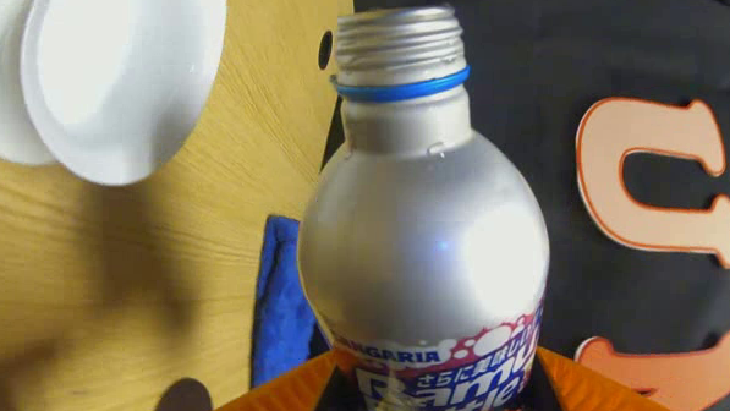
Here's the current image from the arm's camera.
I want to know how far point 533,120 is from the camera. 450 mm.
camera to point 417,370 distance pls 78 mm.
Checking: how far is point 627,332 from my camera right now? 370 mm.
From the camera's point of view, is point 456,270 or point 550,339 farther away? Point 550,339.
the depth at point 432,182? 71 mm.
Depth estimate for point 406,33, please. 64 mm.
